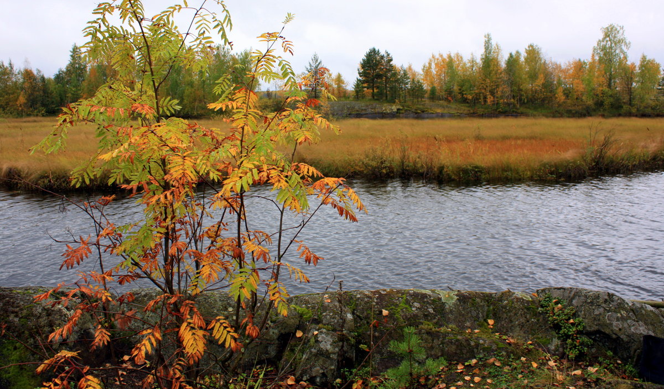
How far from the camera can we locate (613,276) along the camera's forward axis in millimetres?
8680

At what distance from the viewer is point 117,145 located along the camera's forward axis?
3.63 m

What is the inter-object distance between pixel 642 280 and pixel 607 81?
7320cm

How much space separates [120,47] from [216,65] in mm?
51648

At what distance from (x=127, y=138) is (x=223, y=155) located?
89 cm

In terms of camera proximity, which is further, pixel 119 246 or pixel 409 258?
pixel 409 258

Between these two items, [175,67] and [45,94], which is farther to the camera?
[45,94]

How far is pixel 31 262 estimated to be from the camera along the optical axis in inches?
390

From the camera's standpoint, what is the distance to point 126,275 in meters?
3.64

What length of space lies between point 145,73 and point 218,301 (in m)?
2.94

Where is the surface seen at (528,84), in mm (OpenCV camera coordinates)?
(36444, -20452, 79000)

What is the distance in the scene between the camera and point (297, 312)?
5340 mm

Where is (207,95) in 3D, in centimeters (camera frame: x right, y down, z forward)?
(-1574, -1259, 5403)

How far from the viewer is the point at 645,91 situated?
64.2 m

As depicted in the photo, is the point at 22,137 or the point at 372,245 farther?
the point at 22,137

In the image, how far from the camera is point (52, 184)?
1784cm

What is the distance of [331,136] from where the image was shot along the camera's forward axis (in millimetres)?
31422

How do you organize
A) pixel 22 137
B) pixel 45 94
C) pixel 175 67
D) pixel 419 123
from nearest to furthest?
1. pixel 175 67
2. pixel 22 137
3. pixel 419 123
4. pixel 45 94

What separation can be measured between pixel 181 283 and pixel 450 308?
555 centimetres

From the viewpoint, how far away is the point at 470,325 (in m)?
5.40

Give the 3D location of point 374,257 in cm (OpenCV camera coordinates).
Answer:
(102, 151, 1014)

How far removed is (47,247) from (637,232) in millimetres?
15379

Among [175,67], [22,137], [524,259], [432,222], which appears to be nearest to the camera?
[175,67]
